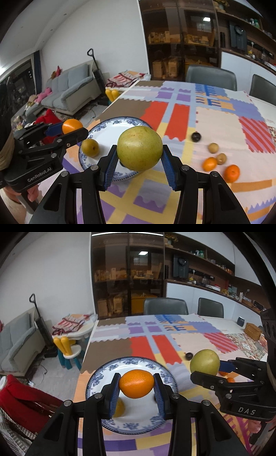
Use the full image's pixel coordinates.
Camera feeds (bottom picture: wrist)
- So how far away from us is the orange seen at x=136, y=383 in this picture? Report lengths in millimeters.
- About 94mm
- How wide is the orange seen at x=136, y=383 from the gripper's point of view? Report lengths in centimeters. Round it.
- About 4cm
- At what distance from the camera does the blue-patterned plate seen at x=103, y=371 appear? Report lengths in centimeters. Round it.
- About 28cm
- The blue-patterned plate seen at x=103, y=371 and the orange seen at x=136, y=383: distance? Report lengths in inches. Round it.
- About 8in
